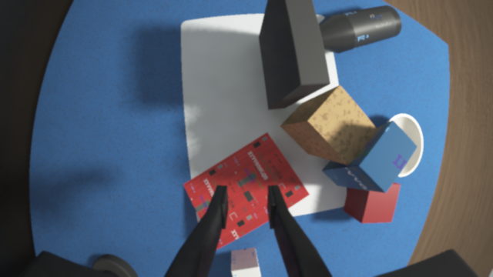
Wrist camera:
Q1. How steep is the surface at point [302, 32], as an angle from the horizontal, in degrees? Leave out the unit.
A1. 0

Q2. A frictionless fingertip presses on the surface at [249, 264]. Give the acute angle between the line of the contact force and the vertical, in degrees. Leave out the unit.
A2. 89

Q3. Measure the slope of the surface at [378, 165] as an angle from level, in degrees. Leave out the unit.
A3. 16

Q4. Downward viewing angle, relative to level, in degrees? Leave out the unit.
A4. 87

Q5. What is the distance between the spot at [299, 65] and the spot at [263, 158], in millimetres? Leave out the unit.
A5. 158

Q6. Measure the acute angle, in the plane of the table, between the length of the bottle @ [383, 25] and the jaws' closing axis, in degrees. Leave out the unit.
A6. 23

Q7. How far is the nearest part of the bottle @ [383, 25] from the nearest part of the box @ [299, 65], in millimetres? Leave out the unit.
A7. 23

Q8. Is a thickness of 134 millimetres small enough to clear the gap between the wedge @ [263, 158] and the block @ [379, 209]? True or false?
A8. False.

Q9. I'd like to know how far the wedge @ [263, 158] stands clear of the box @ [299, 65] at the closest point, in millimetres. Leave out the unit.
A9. 30

